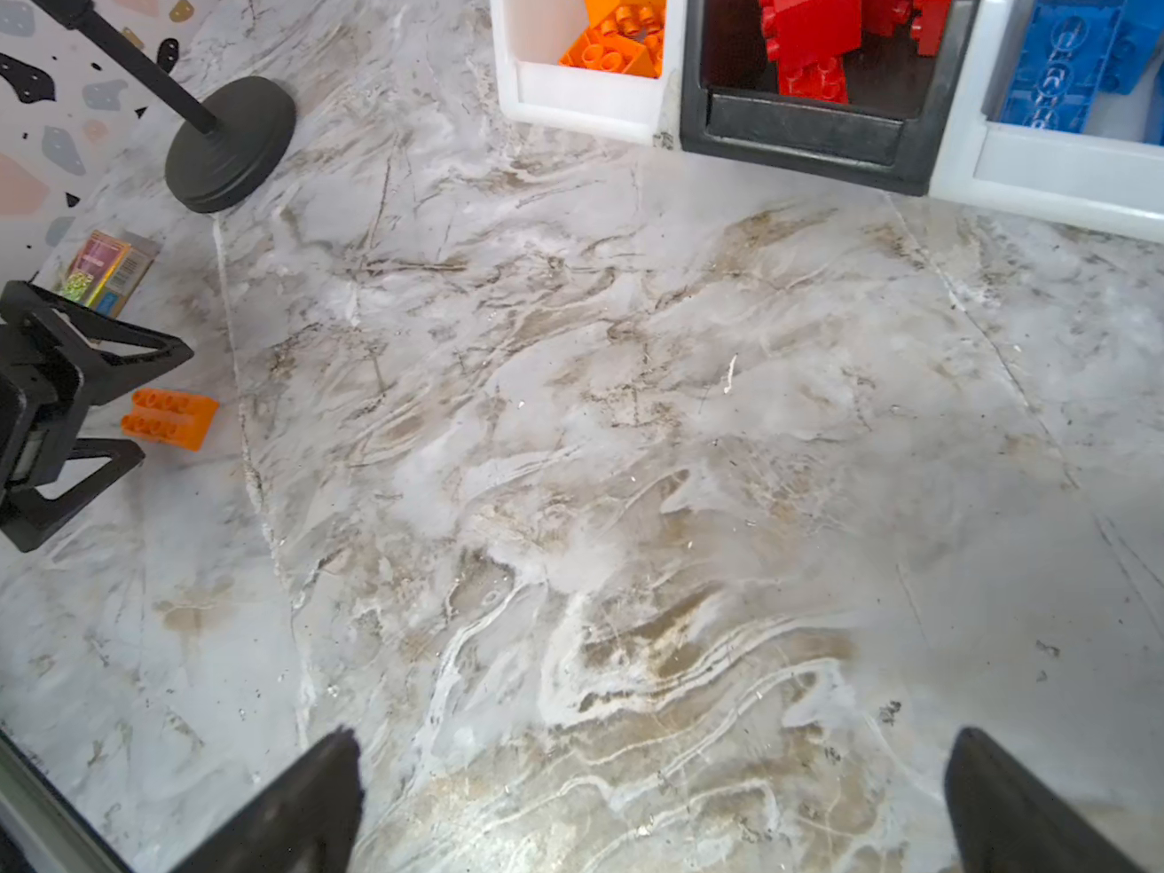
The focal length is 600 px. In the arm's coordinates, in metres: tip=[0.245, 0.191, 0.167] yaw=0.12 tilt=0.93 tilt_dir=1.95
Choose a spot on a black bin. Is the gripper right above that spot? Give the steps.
Black bin: at (871, 142)
Spot straight below the gripper: (777, 730)
Gap right in the picture ≈ 0.065 m
Gap up in the picture ≈ 0.215 m
Picture right, in the arm's axes = (cos(yaw), sin(yaw)) = (cos(0.12), sin(0.12)) = (0.993, 0.120)
Picture up, in the arm's axes = (-sin(yaw), cos(yaw)) = (-0.120, 0.993)
Move = gap right × picture right + gap up × picture up = 0.065 × (0.993, 0.120) + 0.215 × (-0.120, 0.993) = (0.039, 0.221) m
New position = tip + move = (0.245, 0.191) + (0.039, 0.221) = (0.284, 0.412) m
Length of the move = √(0.039² + 0.221²) = 0.224 m
Lined up (within 0.02 m)? 0.224 ≥ 0.02, so no
